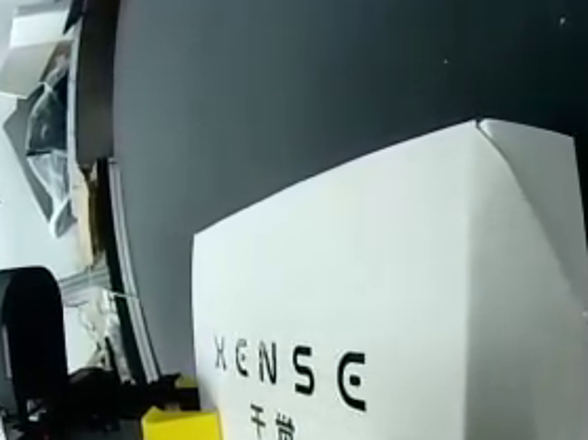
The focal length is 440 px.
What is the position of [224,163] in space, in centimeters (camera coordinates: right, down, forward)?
(-5.0, -4.1, 31.2)

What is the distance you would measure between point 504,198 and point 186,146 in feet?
1.116

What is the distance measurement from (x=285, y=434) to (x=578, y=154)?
0.434 feet

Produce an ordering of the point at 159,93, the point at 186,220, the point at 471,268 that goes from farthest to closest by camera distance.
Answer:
the point at 159,93 > the point at 186,220 > the point at 471,268

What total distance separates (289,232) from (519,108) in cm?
8.2

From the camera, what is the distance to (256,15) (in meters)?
0.263

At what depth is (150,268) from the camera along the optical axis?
0.589 meters

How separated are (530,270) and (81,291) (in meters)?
1.481

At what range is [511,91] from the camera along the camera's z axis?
0.121 metres

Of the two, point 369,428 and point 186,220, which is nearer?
point 369,428

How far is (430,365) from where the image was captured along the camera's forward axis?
8.7 centimetres

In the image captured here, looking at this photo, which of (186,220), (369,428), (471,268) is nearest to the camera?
(471,268)

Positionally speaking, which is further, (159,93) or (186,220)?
(159,93)

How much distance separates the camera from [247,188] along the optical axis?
11.07 inches

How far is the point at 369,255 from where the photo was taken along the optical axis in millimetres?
109

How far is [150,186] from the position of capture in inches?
20.98

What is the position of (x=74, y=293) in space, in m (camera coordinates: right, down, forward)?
(-0.744, 0.183, 1.340)

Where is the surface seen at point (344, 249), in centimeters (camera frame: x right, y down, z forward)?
(1.4, 0.8, 11.9)

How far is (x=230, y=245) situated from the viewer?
0.201m

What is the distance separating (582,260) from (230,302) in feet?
0.477

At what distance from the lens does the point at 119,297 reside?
4.282 feet

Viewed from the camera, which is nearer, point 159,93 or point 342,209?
point 342,209
